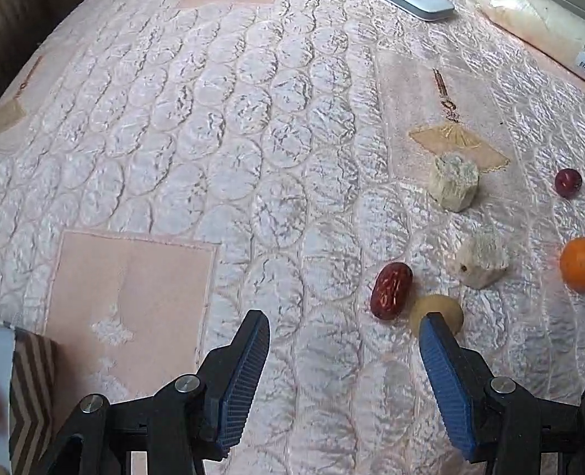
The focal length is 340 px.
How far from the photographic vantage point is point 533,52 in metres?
0.272

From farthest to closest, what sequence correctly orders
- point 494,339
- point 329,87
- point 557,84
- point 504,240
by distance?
point 557,84, point 329,87, point 504,240, point 494,339

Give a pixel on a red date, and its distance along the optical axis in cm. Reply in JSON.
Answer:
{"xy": [390, 290], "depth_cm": 14.6}

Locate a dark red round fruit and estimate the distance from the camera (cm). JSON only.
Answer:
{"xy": [567, 182], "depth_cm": 18.0}

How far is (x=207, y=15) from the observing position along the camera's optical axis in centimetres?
26.4

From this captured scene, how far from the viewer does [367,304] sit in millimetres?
160

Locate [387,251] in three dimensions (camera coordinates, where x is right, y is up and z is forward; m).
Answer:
(0.049, -0.007, 0.172)

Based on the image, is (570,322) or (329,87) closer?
(570,322)

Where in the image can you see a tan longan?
[441,310]

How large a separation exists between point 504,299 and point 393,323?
69mm

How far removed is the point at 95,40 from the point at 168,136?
0.614ft

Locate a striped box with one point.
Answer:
(33, 398)

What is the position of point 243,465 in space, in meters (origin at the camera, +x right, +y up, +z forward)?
(-0.026, -0.102, 0.128)

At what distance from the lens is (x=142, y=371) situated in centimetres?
14.3

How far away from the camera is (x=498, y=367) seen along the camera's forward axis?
0.476 feet

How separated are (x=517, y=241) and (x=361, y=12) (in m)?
0.253

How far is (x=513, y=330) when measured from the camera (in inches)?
6.04

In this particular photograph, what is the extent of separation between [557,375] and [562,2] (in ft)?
2.592

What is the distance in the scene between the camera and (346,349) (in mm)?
150

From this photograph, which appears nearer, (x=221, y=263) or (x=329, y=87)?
(x=221, y=263)

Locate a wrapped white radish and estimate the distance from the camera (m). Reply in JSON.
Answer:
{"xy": [576, 44], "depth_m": 0.227}

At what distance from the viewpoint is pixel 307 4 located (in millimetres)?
272
